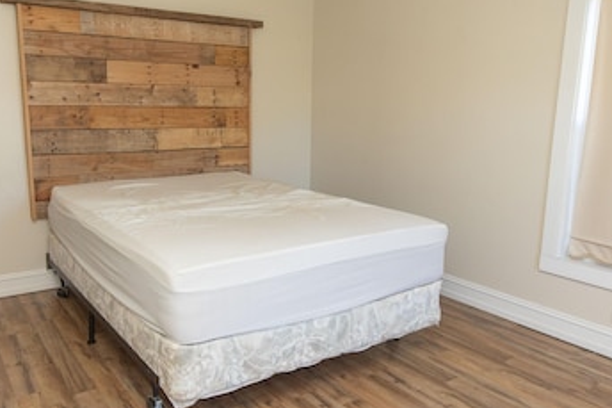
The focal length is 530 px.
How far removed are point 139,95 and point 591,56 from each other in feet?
9.35

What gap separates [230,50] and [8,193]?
6.17 feet

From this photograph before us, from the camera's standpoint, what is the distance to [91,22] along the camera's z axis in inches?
137

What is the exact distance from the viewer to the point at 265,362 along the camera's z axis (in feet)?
7.21

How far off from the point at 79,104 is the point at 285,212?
1.74 metres

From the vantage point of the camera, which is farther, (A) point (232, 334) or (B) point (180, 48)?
(B) point (180, 48)

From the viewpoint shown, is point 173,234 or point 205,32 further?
point 205,32

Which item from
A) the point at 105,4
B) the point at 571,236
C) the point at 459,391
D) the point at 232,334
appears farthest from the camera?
the point at 105,4

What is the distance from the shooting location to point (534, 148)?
120 inches

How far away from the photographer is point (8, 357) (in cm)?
267

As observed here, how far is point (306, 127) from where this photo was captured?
470 cm

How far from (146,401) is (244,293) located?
71 cm

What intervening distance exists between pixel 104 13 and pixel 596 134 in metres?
3.11

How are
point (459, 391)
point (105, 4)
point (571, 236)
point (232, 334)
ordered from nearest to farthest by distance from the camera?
point (232, 334)
point (459, 391)
point (571, 236)
point (105, 4)

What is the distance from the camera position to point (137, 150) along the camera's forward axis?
3802mm

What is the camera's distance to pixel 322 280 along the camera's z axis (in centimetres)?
229

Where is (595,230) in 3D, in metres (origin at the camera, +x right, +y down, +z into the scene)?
(1.54, 0.14, 2.85)

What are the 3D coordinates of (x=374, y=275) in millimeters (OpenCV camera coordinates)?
(312, 325, 2463)

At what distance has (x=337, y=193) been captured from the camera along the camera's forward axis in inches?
176

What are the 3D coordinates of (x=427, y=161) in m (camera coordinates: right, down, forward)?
(0.84, -0.30, 3.67)

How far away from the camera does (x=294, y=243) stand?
88.6 inches

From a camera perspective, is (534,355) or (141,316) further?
(534,355)

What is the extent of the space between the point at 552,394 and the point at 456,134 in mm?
1662
